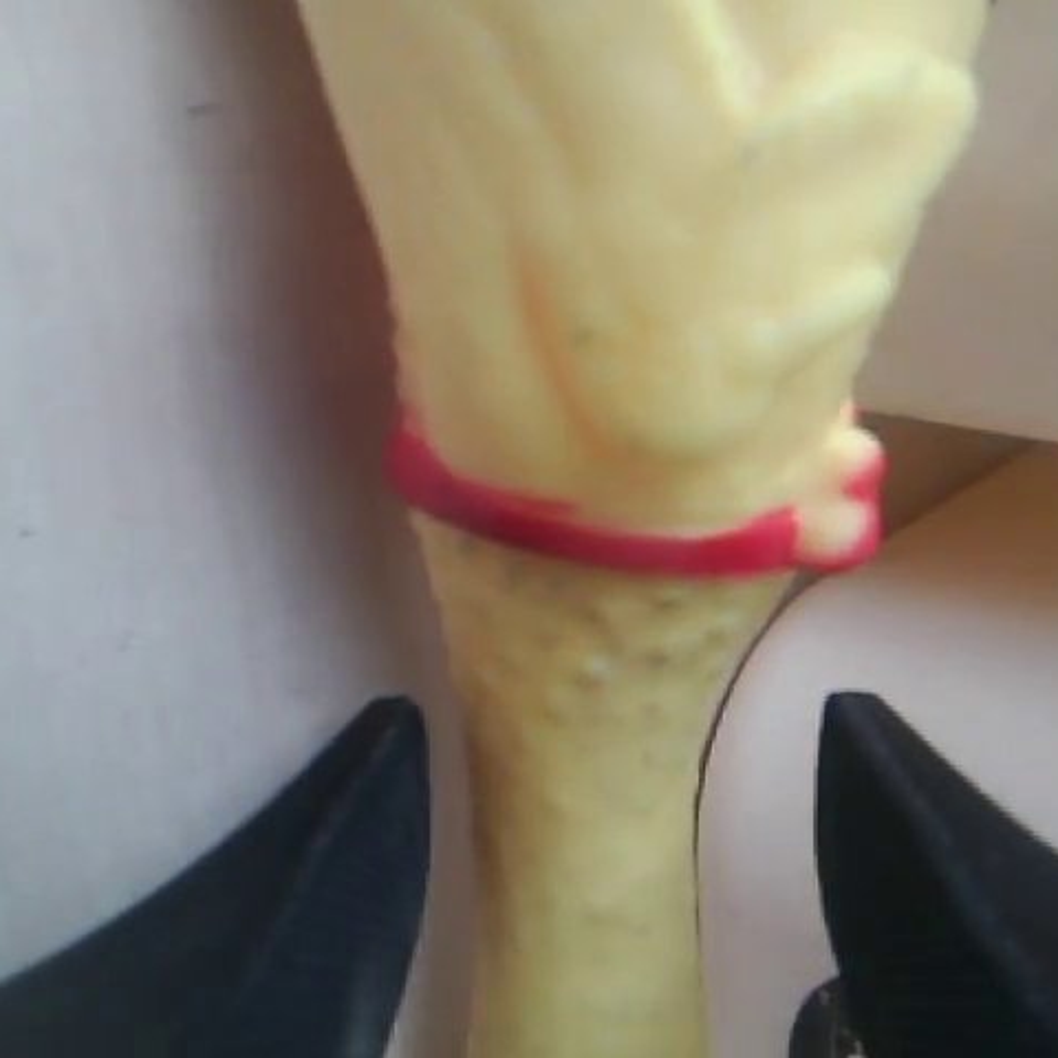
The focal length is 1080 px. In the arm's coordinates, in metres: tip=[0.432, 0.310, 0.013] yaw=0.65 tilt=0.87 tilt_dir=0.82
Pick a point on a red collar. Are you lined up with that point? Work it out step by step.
Red collar: at (527, 523)
Going straight down, the gripper lands at: (619, 771)
Gap right in the picture ≈ -0.026 m
Gap up in the picture ≈ 0.035 m
Picture right, in the arm's axes = (cos(yaw), sin(yaw)) = (cos(0.65), sin(0.65)) = (0.796, 0.605)
Picture up, in the arm's axes = (-sin(yaw), cos(yaw)) = (-0.605, 0.796)
Move = gap right × picture right + gap up × picture up = -0.026 × (0.796, 0.605) + 0.035 × (-0.605, 0.796) = (-0.042, 0.012) m
Target = tip + move = (0.432, 0.310) + (-0.042, 0.012) = (0.390, 0.322) m
Length of the move = √((-0.042)² + 0.012²) = 0.044 m
Lined up (within 0.02 m)? 0.044 ≥ 0.02, so no
